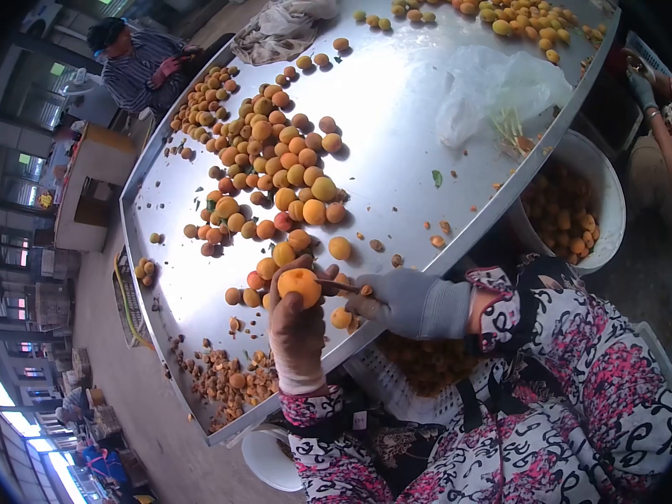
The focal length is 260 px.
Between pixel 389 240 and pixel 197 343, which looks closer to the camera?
pixel 389 240

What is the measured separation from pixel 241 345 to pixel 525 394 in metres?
0.555

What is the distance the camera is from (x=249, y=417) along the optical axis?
42.7 cm

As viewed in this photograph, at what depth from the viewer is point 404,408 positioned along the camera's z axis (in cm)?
53.8

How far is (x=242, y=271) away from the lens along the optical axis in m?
0.539

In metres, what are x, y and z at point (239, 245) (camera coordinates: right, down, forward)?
(-0.220, -0.016, 0.557)

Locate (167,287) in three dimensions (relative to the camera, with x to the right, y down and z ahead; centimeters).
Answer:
(-51.1, 10.4, 65.5)

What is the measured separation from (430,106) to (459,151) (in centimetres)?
11.9

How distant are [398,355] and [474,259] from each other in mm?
365

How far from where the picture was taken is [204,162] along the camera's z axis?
25.87 inches

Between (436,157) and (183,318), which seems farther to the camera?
(183,318)

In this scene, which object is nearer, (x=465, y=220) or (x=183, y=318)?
(x=465, y=220)

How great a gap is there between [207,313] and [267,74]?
68.5 cm

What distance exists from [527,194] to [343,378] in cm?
64.0

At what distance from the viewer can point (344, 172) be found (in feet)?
1.540

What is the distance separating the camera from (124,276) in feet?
4.034

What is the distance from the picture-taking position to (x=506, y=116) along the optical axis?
0.336 m

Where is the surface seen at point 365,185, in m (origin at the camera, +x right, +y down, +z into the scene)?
(0.053, -0.118, 0.447)

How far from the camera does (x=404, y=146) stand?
42.6 cm

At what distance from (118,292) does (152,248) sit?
854 mm

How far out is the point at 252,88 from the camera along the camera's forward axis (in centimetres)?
62.2
